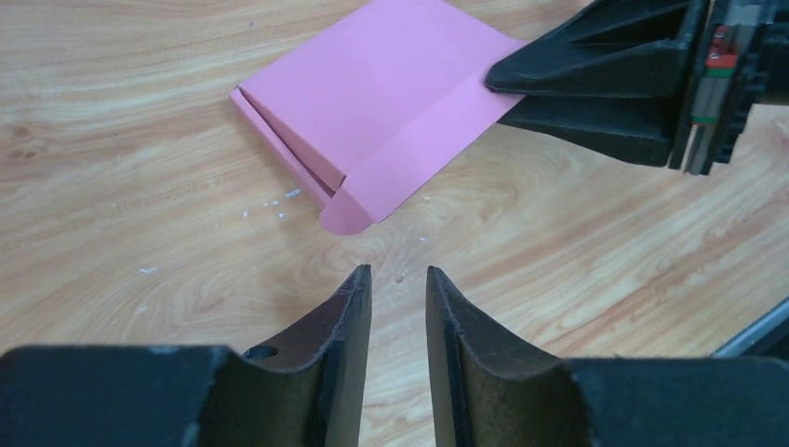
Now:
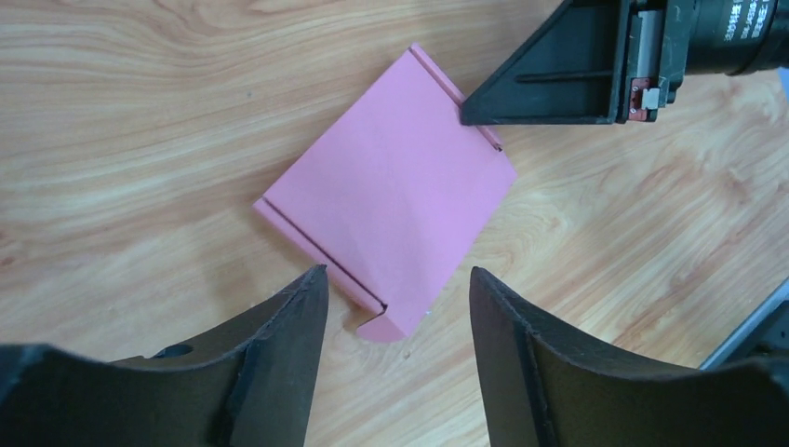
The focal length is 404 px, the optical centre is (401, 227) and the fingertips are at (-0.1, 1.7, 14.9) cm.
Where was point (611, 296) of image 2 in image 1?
[631, 245]
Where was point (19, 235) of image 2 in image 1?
[41, 132]
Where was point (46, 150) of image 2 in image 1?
[69, 62]
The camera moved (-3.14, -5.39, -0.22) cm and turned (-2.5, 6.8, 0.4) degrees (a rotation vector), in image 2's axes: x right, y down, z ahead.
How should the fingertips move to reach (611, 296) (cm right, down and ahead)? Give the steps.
Match in image 1: (631, 245)
Lens distortion: small
With the camera's turn undone = (631, 245) rotated by (2.5, -6.8, -0.4) degrees = (571, 225)
Shift in y = 225 − 296 = -71 px
Pixels from centre = 225 − 227 = -2 px
Depth = (focal length × move down − pixels from centre × move ahead) ÷ shift = (404 × (-5.39) − (-2) × (-0.22)) ÷ (-71) = (-2177.56 − 0.44) ÷ (-71) = -2178 ÷ (-71) = 30.7 cm
Right of the camera ≈ 16.1 cm
Down from the camera ≈ 5.3 cm
From the fingertips = (right, down, depth) − fingertips = (16.1, 5.3, 30.7) − (-0.1, 1.7, 14.9) = (16.2, 3.6, 15.8) cm
If I closed now, would that point be between the fingertips? no
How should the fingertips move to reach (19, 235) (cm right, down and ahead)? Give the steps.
Match in image 1: (41, 132)
Lens distortion: small
With the camera's turn undone = (41, 132) rotated by (2.5, -6.8, -0.4) degrees = (-62, 103)
Shift in y = 103 − 235 = -132 px
Pixels from centre = 103 − 227 = -124 px
Depth = (focal length × move down − pixels from centre × move ahead) ÷ shift = (404 × (-5.39) − (-124) × (-0.22)) ÷ (-132) = (-2177.56 − 27.28) ÷ (-132) = -2204.84 ÷ (-132) = 16.7 cm
Right of the camera ≈ -16.1 cm
Down from the camera ≈ 0.3 cm
From the fingertips = (right, down, depth) − fingertips = (-16.1, 0.3, 16.7) − (-0.1, 1.7, 14.9) = (-16.0, -1.4, 1.8) cm
If I closed now, would that point be between the fingertips? no
